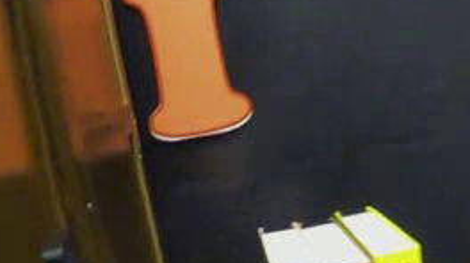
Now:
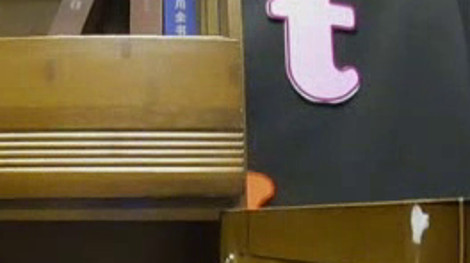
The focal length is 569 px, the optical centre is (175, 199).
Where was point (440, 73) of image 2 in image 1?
out of view
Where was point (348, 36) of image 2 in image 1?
out of view
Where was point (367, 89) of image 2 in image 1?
out of view
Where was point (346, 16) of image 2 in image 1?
out of view
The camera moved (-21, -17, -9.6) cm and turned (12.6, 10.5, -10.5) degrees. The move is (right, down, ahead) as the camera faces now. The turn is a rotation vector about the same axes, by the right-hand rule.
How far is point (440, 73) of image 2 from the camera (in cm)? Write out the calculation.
Match in image 1: out of view, so can't triangulate
Estimated depth: about 114.1 cm
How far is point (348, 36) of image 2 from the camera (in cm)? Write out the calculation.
Match in image 1: out of view, so can't triangulate
Estimated depth: about 112.2 cm
